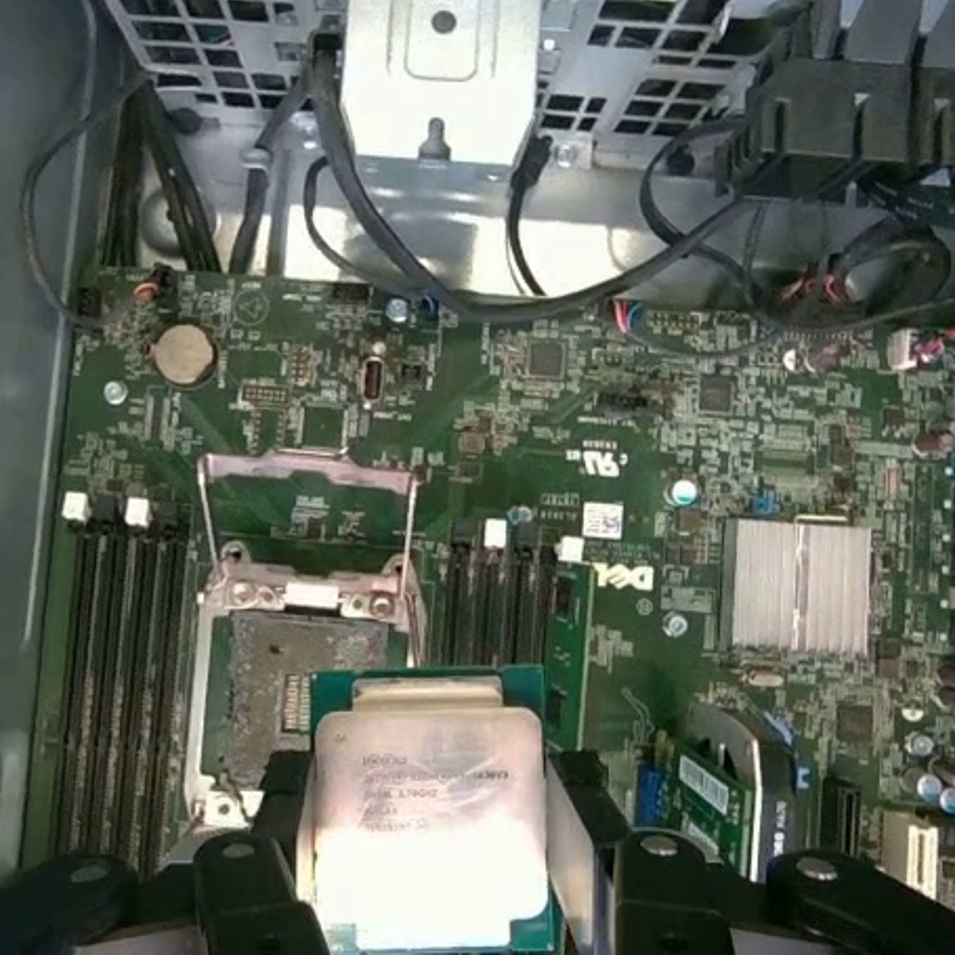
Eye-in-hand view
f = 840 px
[request] What's the heatsink's width?
[reply] Something like 1.8 inches.
